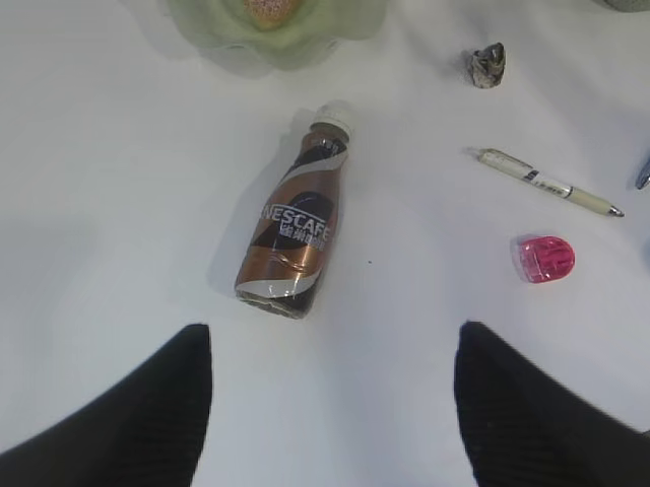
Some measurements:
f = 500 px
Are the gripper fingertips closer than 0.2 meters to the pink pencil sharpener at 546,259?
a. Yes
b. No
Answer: b
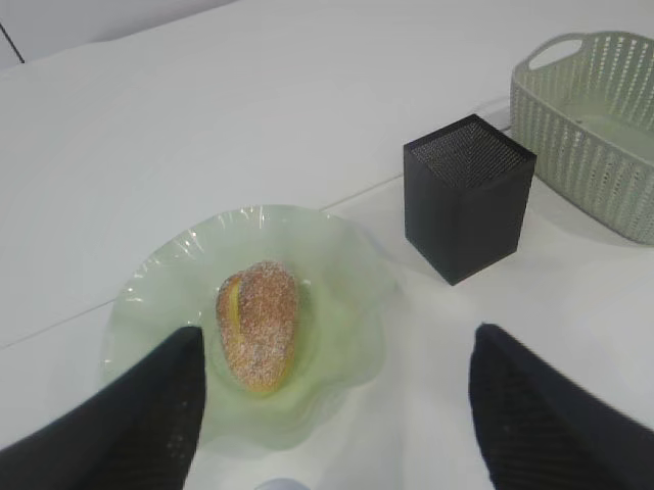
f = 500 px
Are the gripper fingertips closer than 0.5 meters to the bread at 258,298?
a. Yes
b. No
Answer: a
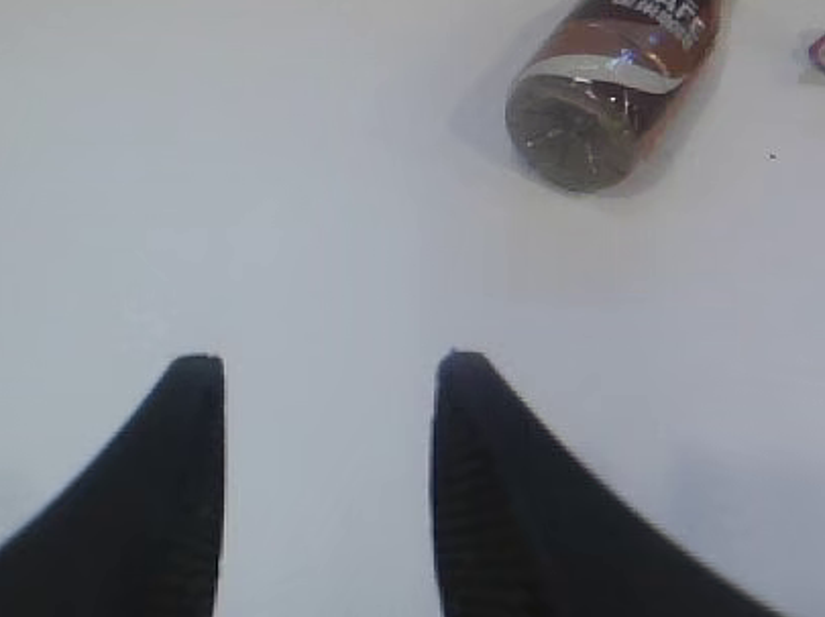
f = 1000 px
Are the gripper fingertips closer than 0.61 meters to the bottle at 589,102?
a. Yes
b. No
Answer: a
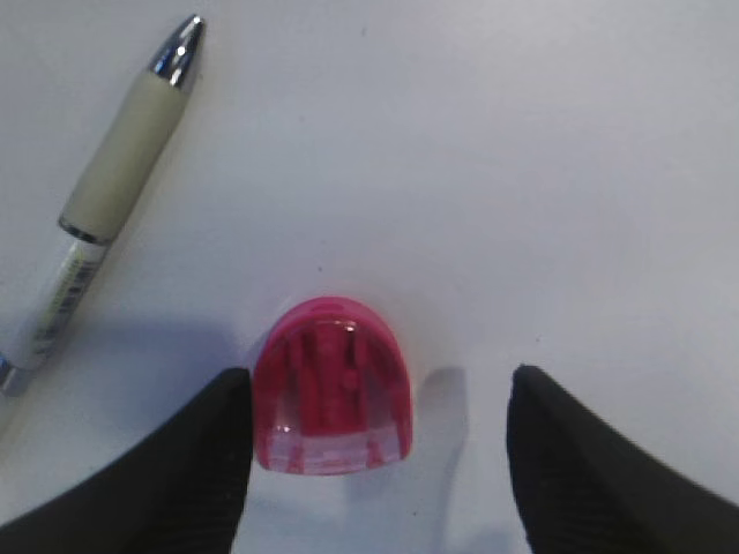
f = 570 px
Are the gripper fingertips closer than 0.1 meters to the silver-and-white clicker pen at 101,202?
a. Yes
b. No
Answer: a
